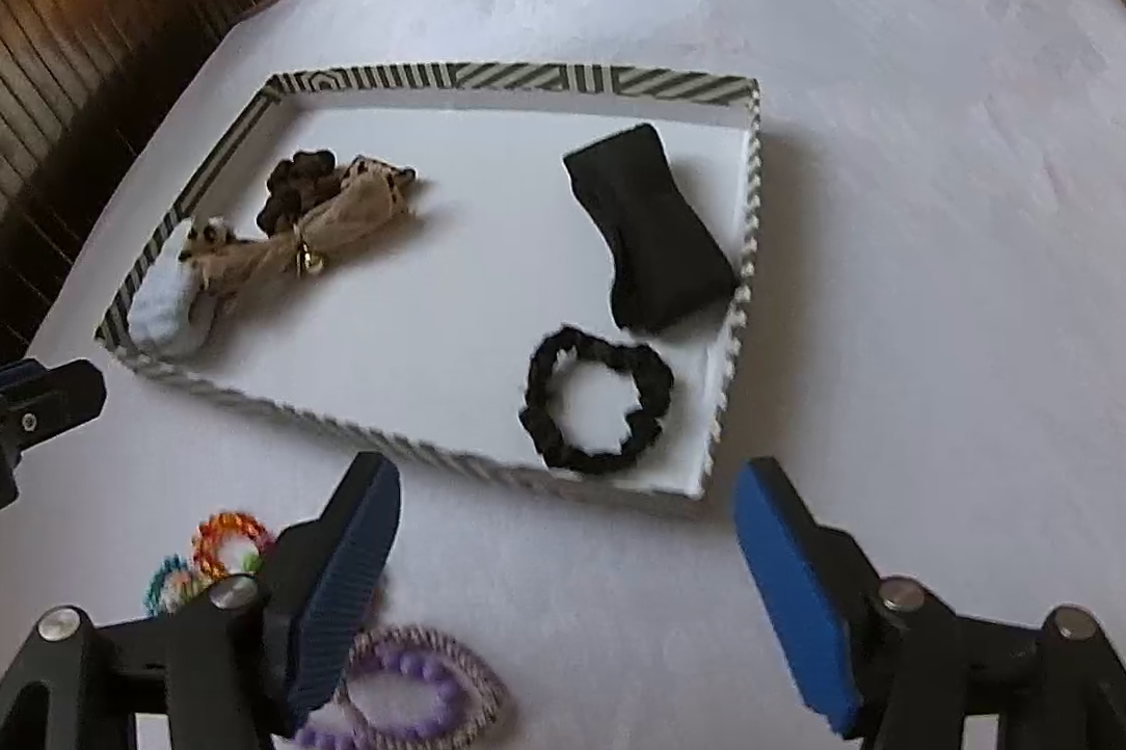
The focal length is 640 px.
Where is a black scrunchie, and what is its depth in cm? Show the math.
Pixel: (650, 376)
Edge pixels: (525, 388), (661, 420)
Size in the image = √((661 − 525)² + (420 − 388)²) = 140 px
True size ≈ 5.7 cm
Depth = focal length × true size ÷ size in the image = 640 × 5.7 ÷ 140 = 26.1 cm
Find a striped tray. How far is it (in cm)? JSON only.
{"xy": [436, 315], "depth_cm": 30.3}
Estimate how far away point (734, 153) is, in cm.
33.5
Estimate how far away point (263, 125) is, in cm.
40.1
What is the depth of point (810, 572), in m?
0.080
